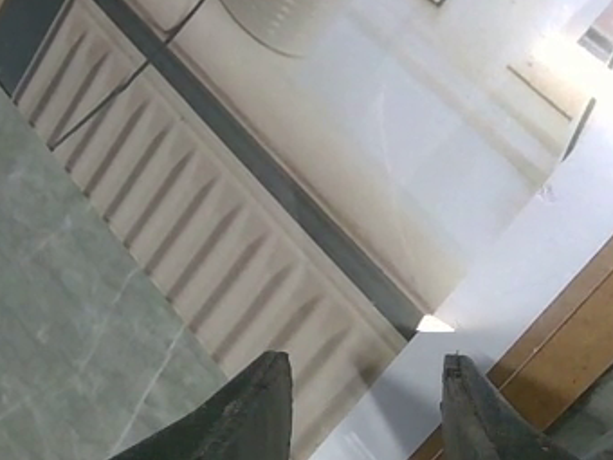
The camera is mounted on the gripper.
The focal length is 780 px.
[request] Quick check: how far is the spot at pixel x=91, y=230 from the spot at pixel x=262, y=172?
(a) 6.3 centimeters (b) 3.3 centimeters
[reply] (a) 6.3 centimeters
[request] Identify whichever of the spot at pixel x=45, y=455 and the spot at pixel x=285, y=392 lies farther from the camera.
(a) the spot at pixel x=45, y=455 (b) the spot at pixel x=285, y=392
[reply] (a) the spot at pixel x=45, y=455
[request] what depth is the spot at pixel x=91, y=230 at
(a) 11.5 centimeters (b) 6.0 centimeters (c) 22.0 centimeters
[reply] (c) 22.0 centimeters
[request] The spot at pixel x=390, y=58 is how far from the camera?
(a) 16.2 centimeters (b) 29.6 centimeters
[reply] (a) 16.2 centimeters
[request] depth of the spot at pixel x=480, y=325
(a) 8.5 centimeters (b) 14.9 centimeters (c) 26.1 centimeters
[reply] (b) 14.9 centimeters
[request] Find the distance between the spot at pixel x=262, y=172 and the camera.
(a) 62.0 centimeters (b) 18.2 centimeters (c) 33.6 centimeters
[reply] (b) 18.2 centimeters
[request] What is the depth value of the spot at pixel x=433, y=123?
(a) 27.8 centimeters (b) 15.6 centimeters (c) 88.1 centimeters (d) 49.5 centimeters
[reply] (b) 15.6 centimeters
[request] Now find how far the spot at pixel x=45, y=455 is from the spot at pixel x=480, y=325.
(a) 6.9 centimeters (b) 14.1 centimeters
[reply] (b) 14.1 centimeters
